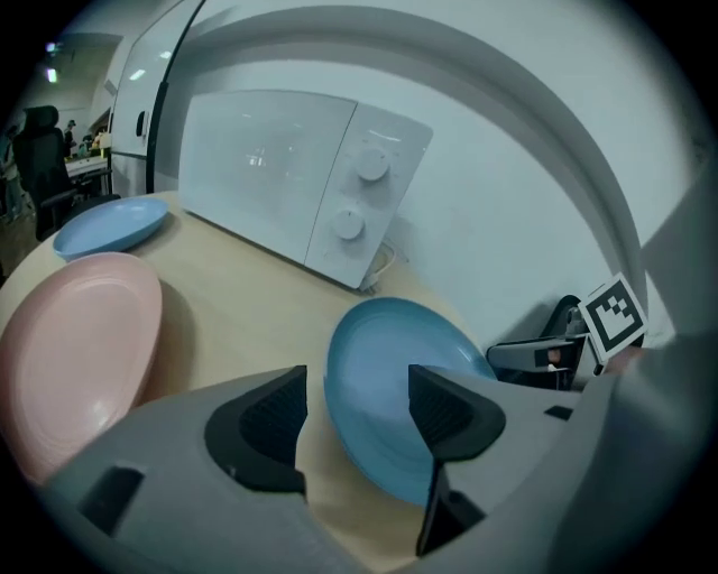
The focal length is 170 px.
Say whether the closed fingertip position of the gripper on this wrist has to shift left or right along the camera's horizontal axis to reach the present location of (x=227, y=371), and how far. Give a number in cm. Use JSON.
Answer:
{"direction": "left", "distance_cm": 12.5}

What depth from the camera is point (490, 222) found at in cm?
51.0

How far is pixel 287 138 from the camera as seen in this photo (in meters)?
0.173

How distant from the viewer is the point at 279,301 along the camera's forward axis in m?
0.212

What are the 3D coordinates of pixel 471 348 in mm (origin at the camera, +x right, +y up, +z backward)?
(129, -71, -166)

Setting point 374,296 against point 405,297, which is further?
point 405,297

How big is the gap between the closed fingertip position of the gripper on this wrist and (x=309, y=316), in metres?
0.126

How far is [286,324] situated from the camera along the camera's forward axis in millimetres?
190

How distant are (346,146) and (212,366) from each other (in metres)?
0.271

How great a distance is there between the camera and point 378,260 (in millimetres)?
425

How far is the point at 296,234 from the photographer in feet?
0.788

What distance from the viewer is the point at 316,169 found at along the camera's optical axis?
7.47 inches

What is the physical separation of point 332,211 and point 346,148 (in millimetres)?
80

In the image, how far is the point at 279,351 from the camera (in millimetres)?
160

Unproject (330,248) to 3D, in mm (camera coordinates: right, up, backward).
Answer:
(-40, 53, -239)

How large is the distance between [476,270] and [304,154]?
70.2cm

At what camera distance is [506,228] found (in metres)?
0.503

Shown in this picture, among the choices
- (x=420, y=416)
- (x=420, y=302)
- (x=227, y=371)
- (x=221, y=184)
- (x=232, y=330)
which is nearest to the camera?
(x=420, y=416)

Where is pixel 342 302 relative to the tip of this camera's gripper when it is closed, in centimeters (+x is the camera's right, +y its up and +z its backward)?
(-3.2, 2.7, -15.1)

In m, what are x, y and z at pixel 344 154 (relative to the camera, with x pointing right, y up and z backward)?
(-0.016, 0.158, -0.174)

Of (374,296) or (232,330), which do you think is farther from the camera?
(374,296)

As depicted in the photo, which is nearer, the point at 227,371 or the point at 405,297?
the point at 227,371

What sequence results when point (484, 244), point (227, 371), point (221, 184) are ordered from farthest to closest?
point (484, 244) > point (221, 184) > point (227, 371)

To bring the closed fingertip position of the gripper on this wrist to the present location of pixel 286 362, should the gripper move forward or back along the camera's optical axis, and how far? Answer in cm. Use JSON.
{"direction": "forward", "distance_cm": 4.4}

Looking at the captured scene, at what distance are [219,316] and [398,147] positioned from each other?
0.276 m

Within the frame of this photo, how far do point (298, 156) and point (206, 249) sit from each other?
0.684 ft

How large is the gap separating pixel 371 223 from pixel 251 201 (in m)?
0.194
